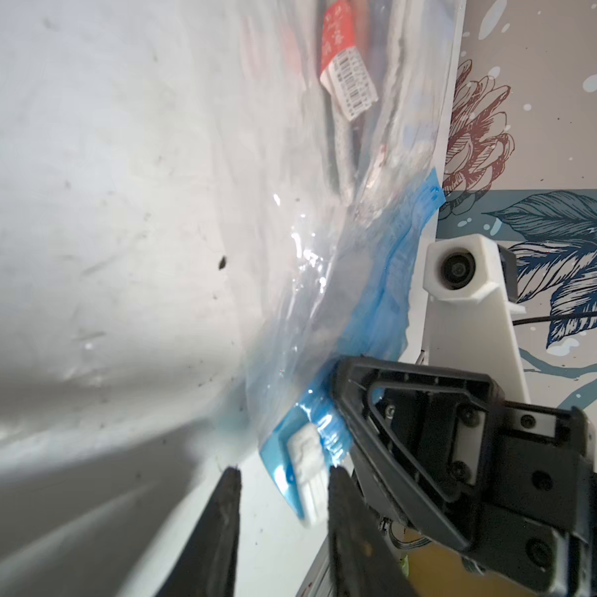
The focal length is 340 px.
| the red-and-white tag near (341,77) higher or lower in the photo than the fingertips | higher |
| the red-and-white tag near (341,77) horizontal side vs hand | right |
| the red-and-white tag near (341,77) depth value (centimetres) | 13.5 |
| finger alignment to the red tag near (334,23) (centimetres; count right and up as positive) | [1.9, 11.5] |
